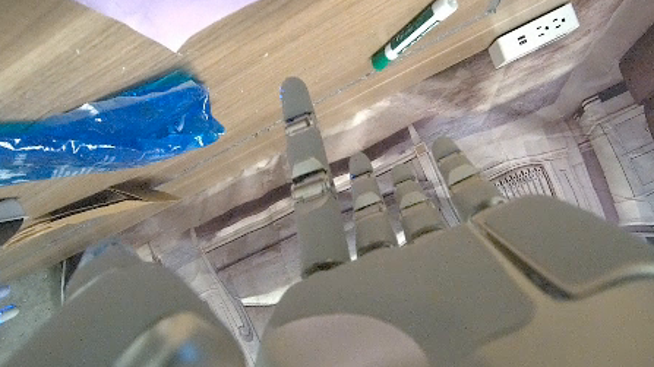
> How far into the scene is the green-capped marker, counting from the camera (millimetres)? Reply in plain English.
Roughly 326 mm from the viewpoint.
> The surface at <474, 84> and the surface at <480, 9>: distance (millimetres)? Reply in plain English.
~302 mm
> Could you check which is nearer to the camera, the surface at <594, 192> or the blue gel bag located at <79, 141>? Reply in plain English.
That would be the blue gel bag located at <79, 141>.
